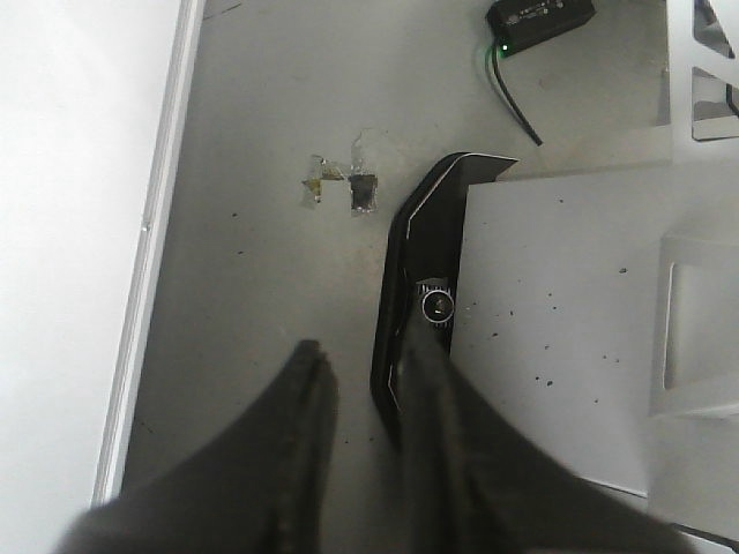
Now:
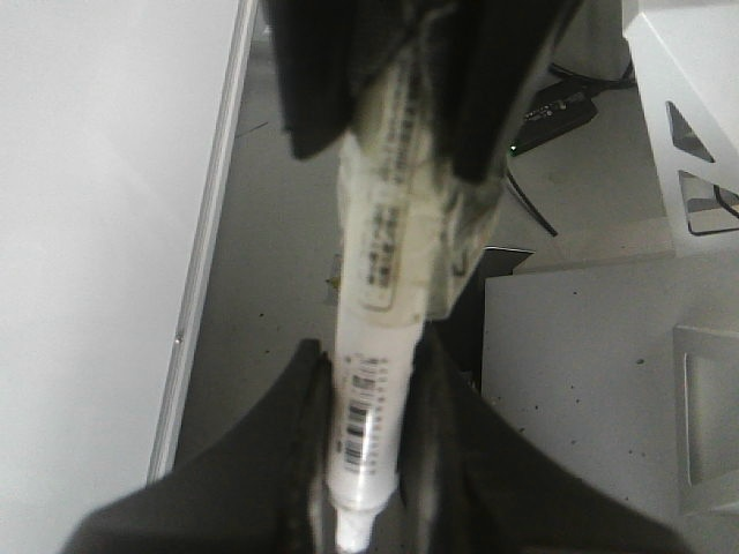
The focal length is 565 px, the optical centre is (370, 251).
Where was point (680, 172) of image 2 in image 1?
[694, 69]
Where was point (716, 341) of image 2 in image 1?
[709, 250]
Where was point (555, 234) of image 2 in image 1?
[540, 143]
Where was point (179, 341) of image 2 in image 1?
[146, 228]
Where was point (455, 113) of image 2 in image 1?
moved
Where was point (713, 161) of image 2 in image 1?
[732, 56]
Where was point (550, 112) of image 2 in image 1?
[546, 10]
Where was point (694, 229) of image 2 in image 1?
[697, 135]
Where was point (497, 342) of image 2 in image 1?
[475, 249]
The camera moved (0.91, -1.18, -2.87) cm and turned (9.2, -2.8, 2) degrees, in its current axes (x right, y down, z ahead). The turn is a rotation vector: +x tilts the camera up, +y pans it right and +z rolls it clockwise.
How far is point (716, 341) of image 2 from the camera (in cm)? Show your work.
Match in image 1: (709, 250)
Lens distortion: small
With the camera's turn undone = (709, 250) rotated by (-9.2, 2.8, -2) degrees = (753, 330)
Disparity in x = 753 − 716 = 37 px
Pixels from centre = 753 − 370 = 383 px
Depth = (focal length × move right − pixels from centre × move ahead) / disparity = (565 × 0.91 − 383 × (-2.87)) / 37 = (514.15 − (-1099.21)) / 37 = 1613.36 / 37 = 43.6 cm
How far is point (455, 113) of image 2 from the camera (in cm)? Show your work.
Match in image 1: it moved, so can't triangulate
Estimated depth ≈ 7.5 cm
